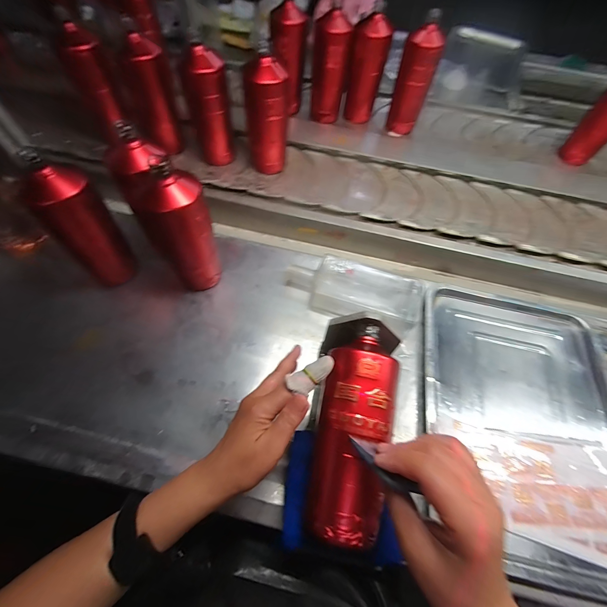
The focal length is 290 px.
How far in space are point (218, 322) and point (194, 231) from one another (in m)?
0.151

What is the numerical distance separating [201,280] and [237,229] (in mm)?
178

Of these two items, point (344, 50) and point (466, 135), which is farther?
point (466, 135)

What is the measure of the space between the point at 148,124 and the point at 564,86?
4.126ft

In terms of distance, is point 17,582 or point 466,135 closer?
point 17,582

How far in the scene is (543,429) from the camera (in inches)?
16.59

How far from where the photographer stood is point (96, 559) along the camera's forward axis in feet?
0.817

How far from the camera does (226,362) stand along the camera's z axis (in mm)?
440

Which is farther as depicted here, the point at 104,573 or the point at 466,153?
the point at 466,153

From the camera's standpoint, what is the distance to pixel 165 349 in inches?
17.66

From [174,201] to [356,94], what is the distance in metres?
0.581

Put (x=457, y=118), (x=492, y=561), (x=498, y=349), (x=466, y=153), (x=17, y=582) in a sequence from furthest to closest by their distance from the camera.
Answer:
1. (x=457, y=118)
2. (x=466, y=153)
3. (x=498, y=349)
4. (x=17, y=582)
5. (x=492, y=561)

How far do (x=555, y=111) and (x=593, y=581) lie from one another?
102.2 centimetres

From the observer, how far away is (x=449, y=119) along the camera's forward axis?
78.9 centimetres

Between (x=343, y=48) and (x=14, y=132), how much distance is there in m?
0.646

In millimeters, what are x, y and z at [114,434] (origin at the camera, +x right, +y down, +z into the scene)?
(-246, 171, 378)

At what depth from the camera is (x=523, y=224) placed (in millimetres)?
596

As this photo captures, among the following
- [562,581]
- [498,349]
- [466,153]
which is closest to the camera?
[562,581]

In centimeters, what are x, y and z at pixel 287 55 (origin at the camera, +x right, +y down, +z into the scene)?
(-3.5, -55.7, 64.9)

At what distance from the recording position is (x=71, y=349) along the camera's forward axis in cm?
44.5

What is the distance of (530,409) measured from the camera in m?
0.439

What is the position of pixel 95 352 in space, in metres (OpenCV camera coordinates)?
(-0.315, 0.074, 0.438)

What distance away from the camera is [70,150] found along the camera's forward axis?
741 mm
